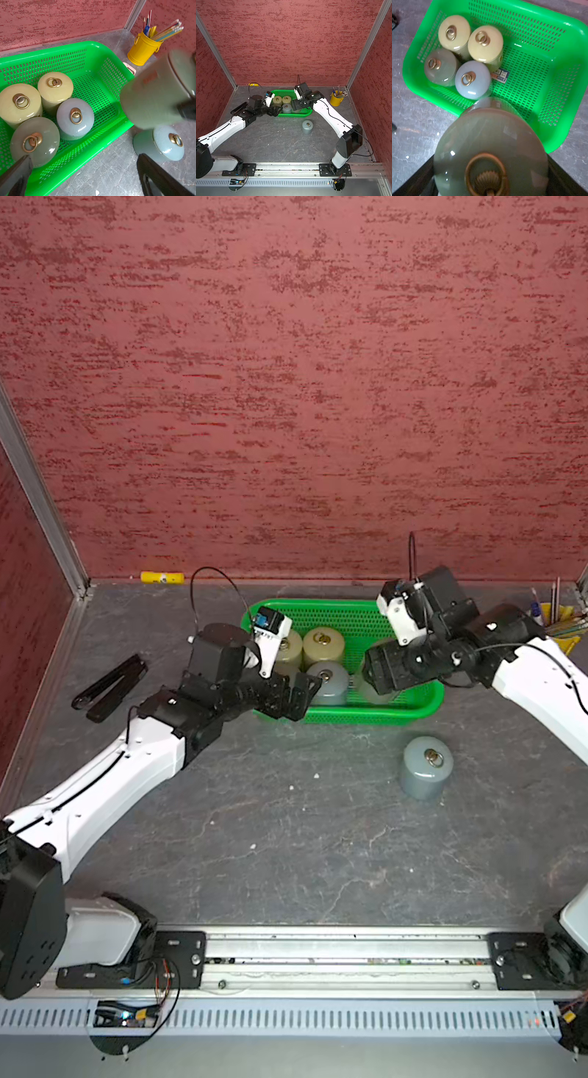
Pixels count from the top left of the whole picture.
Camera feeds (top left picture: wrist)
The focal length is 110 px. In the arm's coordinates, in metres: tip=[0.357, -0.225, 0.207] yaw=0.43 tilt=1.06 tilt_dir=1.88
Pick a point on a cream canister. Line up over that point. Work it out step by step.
Cream canister: pixel (18, 101)
Going straight down, the gripper lands at: (70, 166)
Error right in the image ≈ -0.105 m
Error up in the image ≈ 0.097 m
Image right, in the arm's axes = (cos(yaw), sin(yaw)) = (cos(0.43), sin(0.43)) = (0.909, 0.417)
Image up, in the arm's axes = (-sin(yaw), cos(yaw)) = (-0.417, 0.909)
Move = error right · image right + error up · image up = -0.105 · (0.909, 0.417) + 0.097 · (-0.417, 0.909) = (-0.136, 0.044) m
New position = tip + move = (0.357, -0.225) + (-0.136, 0.044) = (0.221, -0.181) m
Length of the move = √((-0.136)² + 0.044²) = 0.143 m
Lined up to begin with (within 0.02 m)? 0.143 ≥ 0.02, so no
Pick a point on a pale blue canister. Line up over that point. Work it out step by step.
Pale blue canister: pixel (75, 115)
Going straight down, the gripper lands at: (70, 166)
Error right in the image ≈ 0.004 m
Error up in the image ≈ 0.084 m
Image right, in the arm's axes = (cos(yaw), sin(yaw)) = (cos(0.43), sin(0.43)) = (0.909, 0.417)
Image up, in the arm's axes = (-sin(yaw), cos(yaw)) = (-0.417, 0.909)
Move = error right · image right + error up · image up = 0.004 · (0.909, 0.417) + 0.084 · (-0.417, 0.909) = (-0.031, 0.078) m
New position = tip + move = (0.357, -0.225) + (-0.031, 0.078) = (0.326, -0.147) m
Length of the move = √((-0.031)² + 0.078²) = 0.084 m
Lined up to begin with (within 0.02 m)? 0.084 ≥ 0.02, so no
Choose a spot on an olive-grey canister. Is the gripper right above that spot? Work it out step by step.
Olive-grey canister: pixel (34, 140)
Going straight down, the gripper lands at: (70, 166)
Error right in the image ≈ -0.062 m
Error up in the image ≈ 0.034 m
Image right, in the arm's axes = (cos(yaw), sin(yaw)) = (cos(0.43), sin(0.43)) = (0.909, 0.417)
Image up, in the arm's axes = (-sin(yaw), cos(yaw)) = (-0.417, 0.909)
Move = error right · image right + error up · image up = -0.062 · (0.909, 0.417) + 0.034 · (-0.417, 0.909) = (-0.071, 0.005) m
New position = tip + move = (0.357, -0.225) + (-0.071, 0.005) = (0.286, -0.220) m
Length of the move = √((-0.071)² + 0.005²) = 0.071 m
Lined up (within 0.02 m)? 0.071 ≥ 0.02, so no
